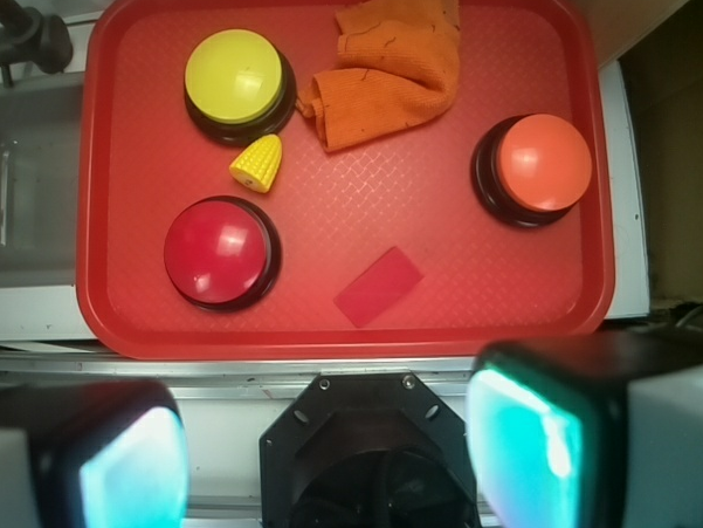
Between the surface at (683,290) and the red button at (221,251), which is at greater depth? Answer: surface at (683,290)
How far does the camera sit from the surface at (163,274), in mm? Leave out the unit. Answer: 284
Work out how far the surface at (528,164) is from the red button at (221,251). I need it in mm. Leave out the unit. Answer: 224
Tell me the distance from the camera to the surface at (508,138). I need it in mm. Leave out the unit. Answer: 276
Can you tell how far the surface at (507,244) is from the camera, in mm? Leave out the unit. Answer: 304
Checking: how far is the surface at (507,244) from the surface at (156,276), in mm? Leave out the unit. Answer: 272
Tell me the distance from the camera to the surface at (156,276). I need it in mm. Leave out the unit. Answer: 284
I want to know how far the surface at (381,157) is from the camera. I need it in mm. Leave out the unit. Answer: 301
